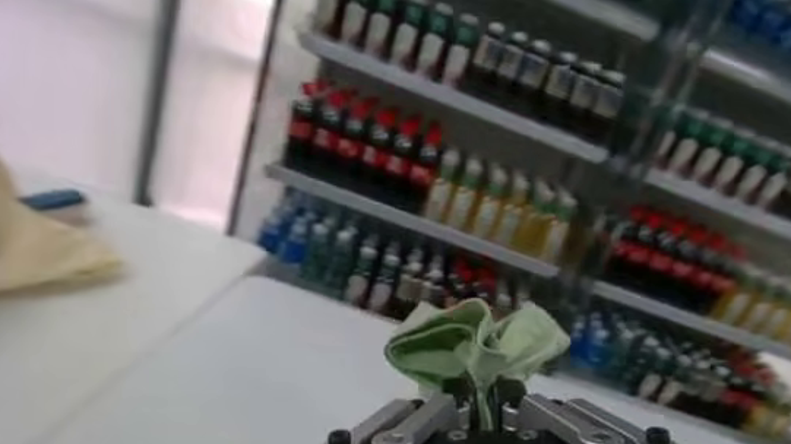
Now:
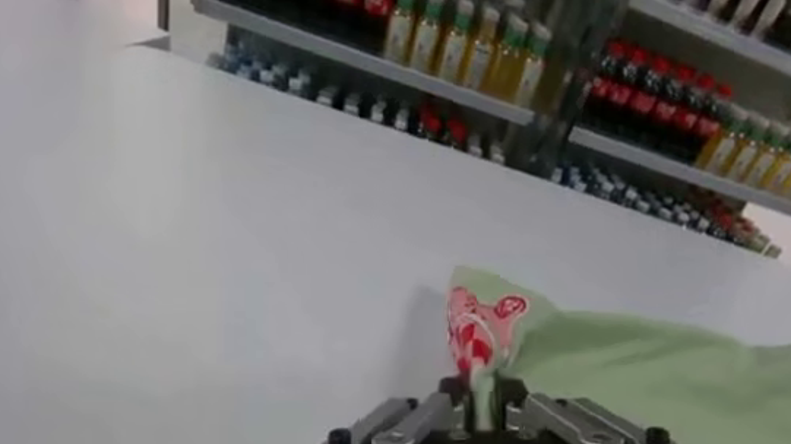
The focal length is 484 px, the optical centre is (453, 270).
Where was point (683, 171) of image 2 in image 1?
[700, 322]
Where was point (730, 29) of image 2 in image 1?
[735, 202]
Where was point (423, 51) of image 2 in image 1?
[460, 213]
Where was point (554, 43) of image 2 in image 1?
[578, 209]
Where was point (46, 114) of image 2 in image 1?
[199, 385]
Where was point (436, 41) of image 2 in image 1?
[472, 205]
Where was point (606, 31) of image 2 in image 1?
[624, 207]
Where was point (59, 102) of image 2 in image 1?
[205, 367]
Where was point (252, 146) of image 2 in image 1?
[344, 394]
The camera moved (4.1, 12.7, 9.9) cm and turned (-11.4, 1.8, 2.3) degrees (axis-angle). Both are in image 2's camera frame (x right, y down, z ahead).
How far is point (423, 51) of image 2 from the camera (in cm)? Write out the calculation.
In image 1: (460, 213)
Lens distortion: small
With the camera's turn undone = (460, 213) rotated by (11.4, -1.8, -2.3) degrees = (440, 112)
Disparity in y = 112 − 51 = 61 px
Pixels from centre = 112 − 270 = -158 px
Depth = (focal length × move down − pixels from centre × move ahead) / disparity = (484 × 12.7 − (-158) × 9.9) / 61 = (6146.8 − (-1564.2)) / 61 = 7711 / 61 = 126.4 cm
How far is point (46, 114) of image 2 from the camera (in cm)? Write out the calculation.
In image 1: (199, 385)
Lens distortion: small
With the camera's turn undone = (199, 385) rotated by (11.4, -1.8, -2.3) degrees = (190, 298)
Disparity in y = 298 − 114 = 184 px
Pixels from centre = 298 − 270 = 28 px
Depth = (focal length × move down − pixels from centre × move ahead) / disparity = (484 × 12.7 − 28 × 9.9) / 184 = (6146.8 − 277.2) / 184 = 5869.6 / 184 = 31.9 cm
